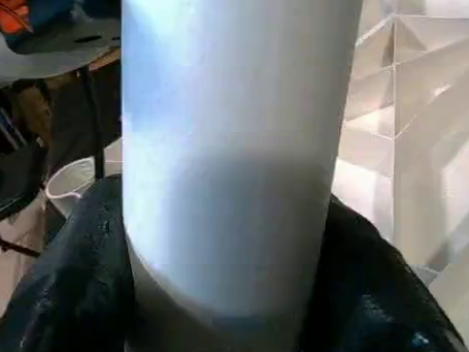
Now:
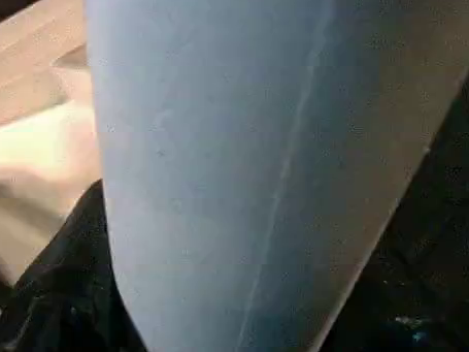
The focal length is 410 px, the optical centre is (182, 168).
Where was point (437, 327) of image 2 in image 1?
on the gripper
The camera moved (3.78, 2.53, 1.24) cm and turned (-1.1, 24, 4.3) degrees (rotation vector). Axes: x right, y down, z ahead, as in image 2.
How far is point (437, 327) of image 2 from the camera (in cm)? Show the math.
Match in image 1: it moves with the camera, so can't triangulate
Depth by eye ≈ 6.0 cm
